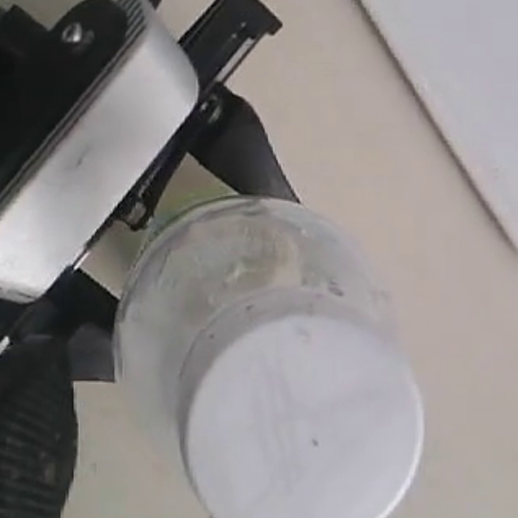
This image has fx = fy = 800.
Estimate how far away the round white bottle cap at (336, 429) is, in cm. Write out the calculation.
Actual size ≈ 4.1 cm
Edge pixels: (182, 429), (422, 429)
Apparent size = 422 - 182 = 240 px
Depth = focal length × actual size / apparent size = 800 × 4.1 / 240 = 13.7 cm
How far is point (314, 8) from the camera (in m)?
0.379
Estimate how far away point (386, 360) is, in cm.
14.1
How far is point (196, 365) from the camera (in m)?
0.138
